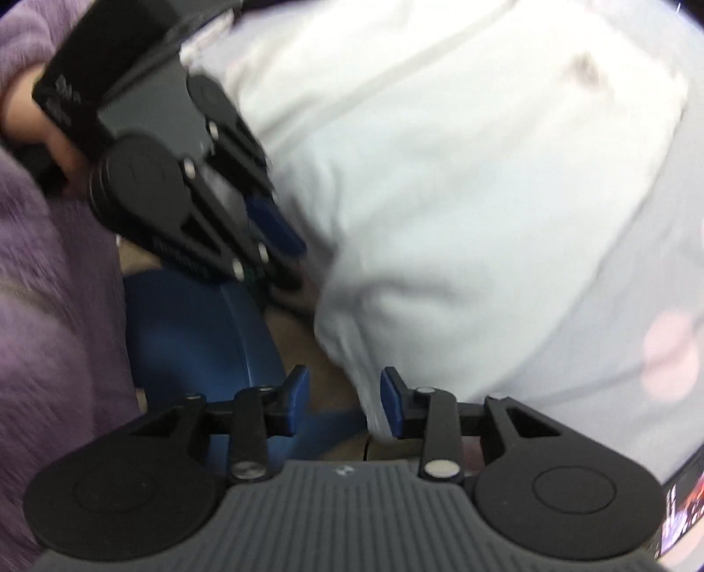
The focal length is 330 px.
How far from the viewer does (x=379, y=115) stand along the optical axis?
217 mm

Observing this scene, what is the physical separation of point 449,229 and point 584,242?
0.288 feet

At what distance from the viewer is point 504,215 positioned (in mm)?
180

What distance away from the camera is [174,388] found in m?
0.230

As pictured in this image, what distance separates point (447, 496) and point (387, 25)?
0.388 metres

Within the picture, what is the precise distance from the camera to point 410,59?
23.4cm

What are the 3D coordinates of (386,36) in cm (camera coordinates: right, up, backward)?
(3.8, 25.8, -25.3)

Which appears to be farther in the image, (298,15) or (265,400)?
(298,15)

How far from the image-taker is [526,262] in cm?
17.0

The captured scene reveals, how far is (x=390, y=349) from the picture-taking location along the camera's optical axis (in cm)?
18.5

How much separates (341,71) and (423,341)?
23.3 centimetres

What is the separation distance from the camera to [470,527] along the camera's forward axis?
0.039m

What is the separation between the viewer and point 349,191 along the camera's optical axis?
20.6 centimetres

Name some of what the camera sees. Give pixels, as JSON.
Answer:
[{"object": "blue chair", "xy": [194, 330]}]

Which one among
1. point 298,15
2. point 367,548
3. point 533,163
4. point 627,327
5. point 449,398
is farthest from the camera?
point 298,15

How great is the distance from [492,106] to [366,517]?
26.5 centimetres

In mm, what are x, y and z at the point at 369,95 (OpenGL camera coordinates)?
(17, 157, -225)

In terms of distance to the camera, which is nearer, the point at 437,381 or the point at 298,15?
the point at 437,381
